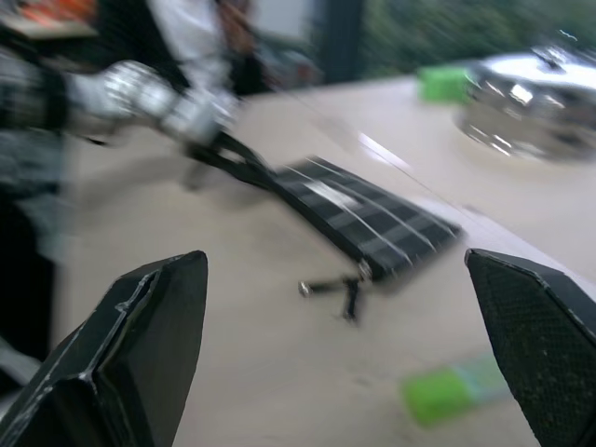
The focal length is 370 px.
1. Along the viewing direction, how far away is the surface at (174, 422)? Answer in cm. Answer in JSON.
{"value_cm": 7.4}
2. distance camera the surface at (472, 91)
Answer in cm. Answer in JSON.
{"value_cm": 52.7}
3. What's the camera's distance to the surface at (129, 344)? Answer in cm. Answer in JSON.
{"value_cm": 6.0}
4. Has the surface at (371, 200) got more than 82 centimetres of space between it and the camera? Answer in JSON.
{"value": false}
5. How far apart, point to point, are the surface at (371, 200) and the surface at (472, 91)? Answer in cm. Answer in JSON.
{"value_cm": 29.9}
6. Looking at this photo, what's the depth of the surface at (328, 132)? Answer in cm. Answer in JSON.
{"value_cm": 53.7}
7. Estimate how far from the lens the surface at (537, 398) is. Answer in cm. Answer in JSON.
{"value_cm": 7.1}
